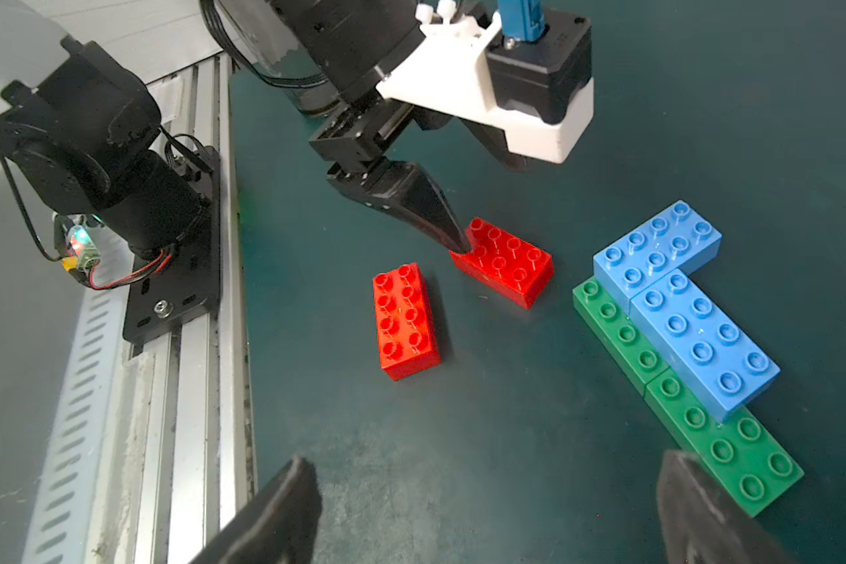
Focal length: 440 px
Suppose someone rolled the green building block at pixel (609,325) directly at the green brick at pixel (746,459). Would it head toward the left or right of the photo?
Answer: right
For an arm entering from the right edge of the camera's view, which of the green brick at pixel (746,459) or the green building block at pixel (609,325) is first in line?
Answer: the green brick
